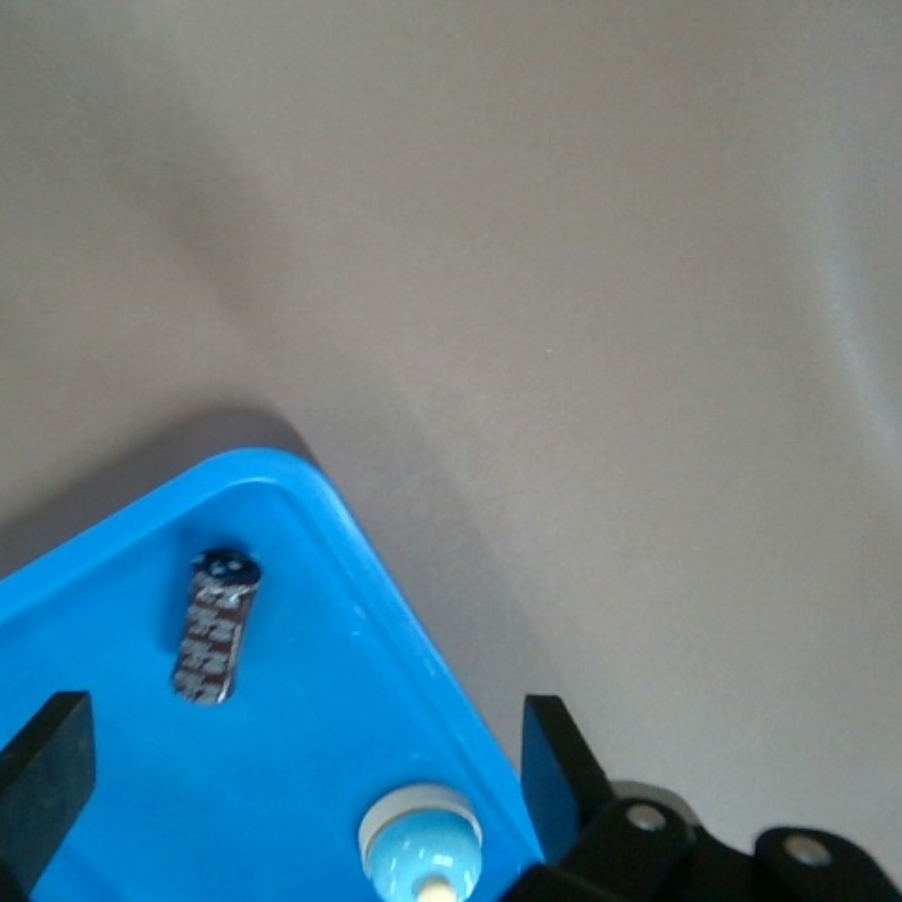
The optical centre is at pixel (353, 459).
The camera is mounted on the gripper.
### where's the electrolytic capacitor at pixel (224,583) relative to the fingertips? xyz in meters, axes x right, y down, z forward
[-0.042, -0.012, 0.130]

